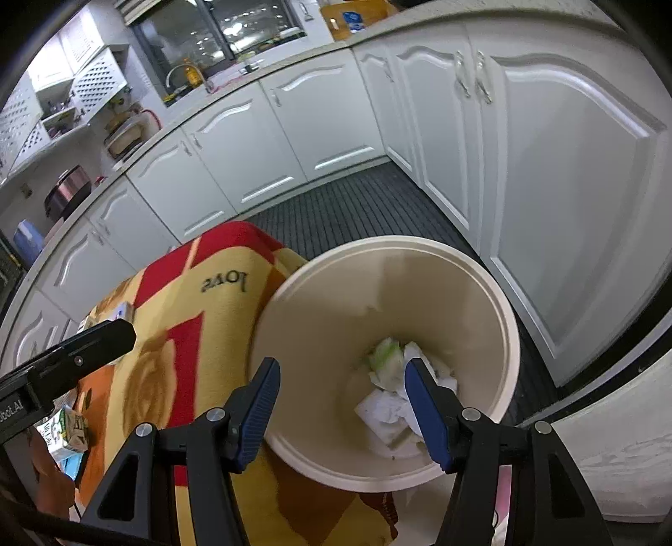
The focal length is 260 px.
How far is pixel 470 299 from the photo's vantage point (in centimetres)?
25.6

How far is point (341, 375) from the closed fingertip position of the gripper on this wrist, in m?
0.315

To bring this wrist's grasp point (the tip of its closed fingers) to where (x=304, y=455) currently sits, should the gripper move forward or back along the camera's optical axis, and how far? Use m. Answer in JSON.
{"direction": "forward", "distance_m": 0.059}

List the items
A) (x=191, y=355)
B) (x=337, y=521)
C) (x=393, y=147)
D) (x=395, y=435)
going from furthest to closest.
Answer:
(x=393, y=147), (x=395, y=435), (x=337, y=521), (x=191, y=355)

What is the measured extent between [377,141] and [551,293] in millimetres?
1202

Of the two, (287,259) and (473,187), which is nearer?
(287,259)

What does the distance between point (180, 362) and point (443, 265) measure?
0.282 m

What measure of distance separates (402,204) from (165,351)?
1052 mm

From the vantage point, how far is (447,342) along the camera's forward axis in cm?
36.8

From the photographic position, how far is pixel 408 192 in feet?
3.560

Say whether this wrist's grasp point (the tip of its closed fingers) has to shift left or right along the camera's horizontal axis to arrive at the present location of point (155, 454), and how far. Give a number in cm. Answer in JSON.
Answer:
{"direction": "left", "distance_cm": 5.5}

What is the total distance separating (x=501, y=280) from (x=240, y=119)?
4.268 feet

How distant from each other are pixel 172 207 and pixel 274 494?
63.02 inches

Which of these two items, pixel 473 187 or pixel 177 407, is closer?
pixel 177 407

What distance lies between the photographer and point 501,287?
1.993 feet

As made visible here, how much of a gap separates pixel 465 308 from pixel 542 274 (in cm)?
30.8

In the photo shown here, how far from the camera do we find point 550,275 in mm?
380

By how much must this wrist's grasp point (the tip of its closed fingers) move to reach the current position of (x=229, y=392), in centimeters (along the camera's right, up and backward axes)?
(-8.5, -3.6, -5.1)

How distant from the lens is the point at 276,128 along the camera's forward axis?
107.0cm

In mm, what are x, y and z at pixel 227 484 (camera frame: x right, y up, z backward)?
(-28, -47, -49)

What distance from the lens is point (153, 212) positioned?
3.997 feet

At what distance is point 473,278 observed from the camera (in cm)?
23.7

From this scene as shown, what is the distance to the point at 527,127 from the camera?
0.874 feet

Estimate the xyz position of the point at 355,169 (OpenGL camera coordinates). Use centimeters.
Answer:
(9.5, 72.8, -133.5)

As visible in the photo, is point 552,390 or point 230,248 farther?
point 552,390

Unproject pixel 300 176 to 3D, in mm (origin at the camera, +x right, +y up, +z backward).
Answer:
(-209, 679, -1313)

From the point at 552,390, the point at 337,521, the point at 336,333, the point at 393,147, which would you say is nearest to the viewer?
the point at 337,521
